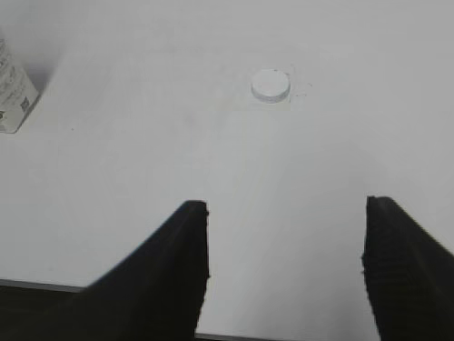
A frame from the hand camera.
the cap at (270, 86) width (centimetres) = 3.9
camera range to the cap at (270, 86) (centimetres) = 44.7
